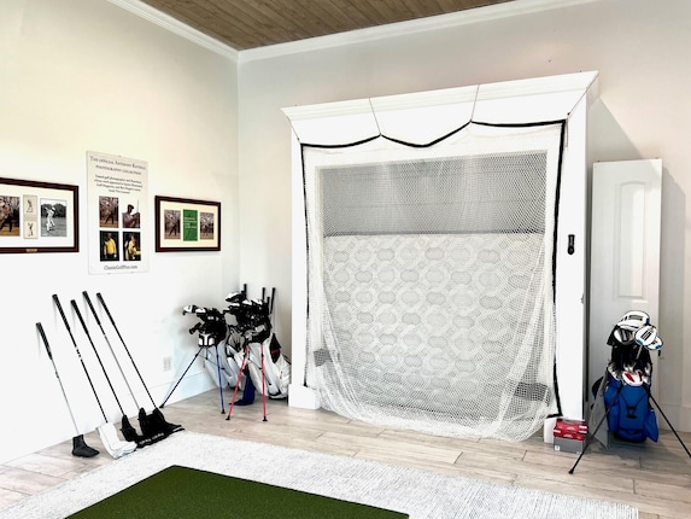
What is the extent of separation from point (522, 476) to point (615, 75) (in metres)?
2.91

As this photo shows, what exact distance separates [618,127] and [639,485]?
97.2 inches

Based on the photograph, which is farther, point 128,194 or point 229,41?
point 229,41

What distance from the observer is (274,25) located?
489cm

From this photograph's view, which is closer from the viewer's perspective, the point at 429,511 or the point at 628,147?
the point at 429,511

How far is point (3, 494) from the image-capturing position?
9.94ft

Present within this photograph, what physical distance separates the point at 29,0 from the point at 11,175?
3.68ft

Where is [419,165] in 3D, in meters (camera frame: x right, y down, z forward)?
(0.53, -0.67, 4.10)

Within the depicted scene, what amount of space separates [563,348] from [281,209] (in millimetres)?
2812

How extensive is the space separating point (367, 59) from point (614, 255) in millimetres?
2618

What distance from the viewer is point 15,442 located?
352cm

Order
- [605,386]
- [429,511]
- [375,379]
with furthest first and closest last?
[375,379], [605,386], [429,511]

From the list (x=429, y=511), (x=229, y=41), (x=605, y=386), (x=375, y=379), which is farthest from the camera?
(x=229, y=41)

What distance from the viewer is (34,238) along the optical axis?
11.9 ft

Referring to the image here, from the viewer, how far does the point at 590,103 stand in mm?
4255

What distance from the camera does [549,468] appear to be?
3.35 m

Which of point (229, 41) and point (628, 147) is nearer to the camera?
point (628, 147)

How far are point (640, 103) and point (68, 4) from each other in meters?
4.06

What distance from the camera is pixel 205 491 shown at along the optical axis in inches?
86.0

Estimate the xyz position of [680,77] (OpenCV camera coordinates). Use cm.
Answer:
(234, -127, 402)

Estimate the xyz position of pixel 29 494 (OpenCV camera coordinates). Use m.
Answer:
(-1.68, 1.25, 3.03)

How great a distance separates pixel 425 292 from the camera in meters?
4.09

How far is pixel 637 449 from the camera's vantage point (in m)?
3.66
